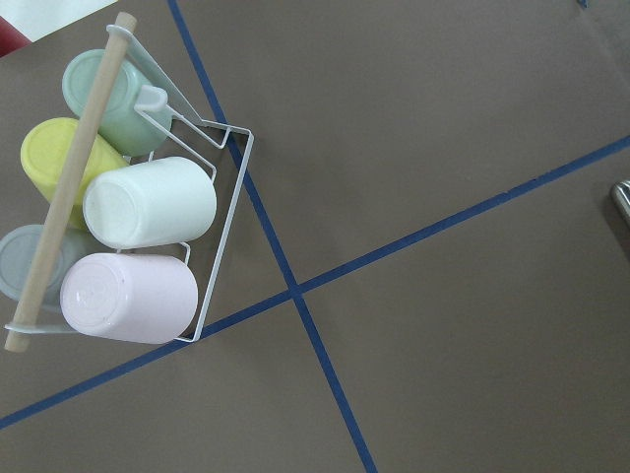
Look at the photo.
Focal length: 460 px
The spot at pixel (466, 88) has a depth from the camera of 48.0 cm.
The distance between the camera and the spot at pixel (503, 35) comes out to 48.5 cm.
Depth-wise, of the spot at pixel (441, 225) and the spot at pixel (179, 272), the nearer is the spot at pixel (179, 272).
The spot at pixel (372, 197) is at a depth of 47.2 cm.
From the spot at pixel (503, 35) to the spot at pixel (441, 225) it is 21.6 cm.
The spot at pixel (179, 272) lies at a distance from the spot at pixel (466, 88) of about 34.3 cm.
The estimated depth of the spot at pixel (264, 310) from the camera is 46.4 cm.
